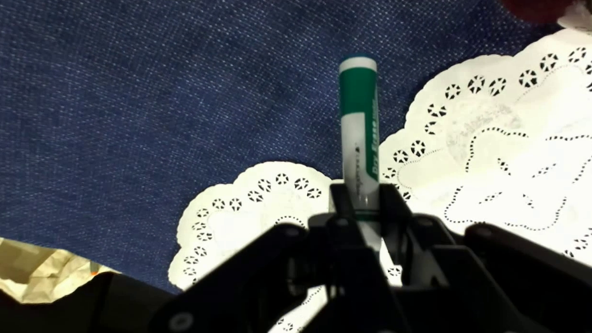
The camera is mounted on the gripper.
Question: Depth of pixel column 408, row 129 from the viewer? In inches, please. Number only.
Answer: 10.8

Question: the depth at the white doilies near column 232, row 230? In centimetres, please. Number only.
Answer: 33.0

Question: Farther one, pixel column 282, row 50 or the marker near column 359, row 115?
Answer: pixel column 282, row 50

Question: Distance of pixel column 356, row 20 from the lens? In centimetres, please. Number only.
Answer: 23.5

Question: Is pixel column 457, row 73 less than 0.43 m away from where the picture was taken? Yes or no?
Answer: yes

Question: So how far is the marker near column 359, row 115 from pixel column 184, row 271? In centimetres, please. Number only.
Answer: 26.8

